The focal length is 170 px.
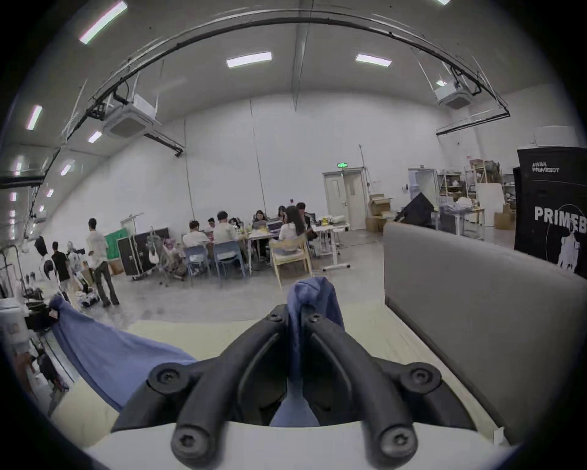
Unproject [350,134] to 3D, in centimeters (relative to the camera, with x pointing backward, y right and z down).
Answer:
(-547.3, 207.1, -367.7)

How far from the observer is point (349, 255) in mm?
3604

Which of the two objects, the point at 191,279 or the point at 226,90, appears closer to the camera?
the point at 191,279

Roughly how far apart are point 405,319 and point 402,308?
0.071 meters

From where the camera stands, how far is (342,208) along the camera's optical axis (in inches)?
237.41

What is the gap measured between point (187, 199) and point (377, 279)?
6240mm

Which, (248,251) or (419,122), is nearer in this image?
(248,251)

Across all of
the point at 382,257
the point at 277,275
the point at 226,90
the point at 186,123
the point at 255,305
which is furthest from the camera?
the point at 186,123

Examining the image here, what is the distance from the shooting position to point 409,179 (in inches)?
231.65

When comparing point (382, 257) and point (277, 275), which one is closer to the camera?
point (277, 275)

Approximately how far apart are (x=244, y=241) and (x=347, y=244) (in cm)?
263.9

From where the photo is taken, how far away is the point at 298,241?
2.556 meters

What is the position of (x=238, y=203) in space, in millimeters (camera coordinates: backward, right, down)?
(-5608, -1845, -1092)

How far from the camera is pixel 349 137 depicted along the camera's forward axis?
5.489 meters

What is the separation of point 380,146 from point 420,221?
4.066 m

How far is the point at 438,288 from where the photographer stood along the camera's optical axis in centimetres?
51.4

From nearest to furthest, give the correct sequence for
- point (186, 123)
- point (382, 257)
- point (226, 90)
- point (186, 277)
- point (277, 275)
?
point (277, 275) → point (382, 257) → point (186, 277) → point (226, 90) → point (186, 123)

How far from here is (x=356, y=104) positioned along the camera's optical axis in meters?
5.260

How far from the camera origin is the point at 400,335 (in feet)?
2.209

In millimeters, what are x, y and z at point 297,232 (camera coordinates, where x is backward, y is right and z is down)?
(-2477, 54, -45)

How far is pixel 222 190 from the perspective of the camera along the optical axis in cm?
550.0

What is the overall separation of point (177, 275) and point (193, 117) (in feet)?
18.900

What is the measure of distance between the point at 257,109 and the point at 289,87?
140.0cm
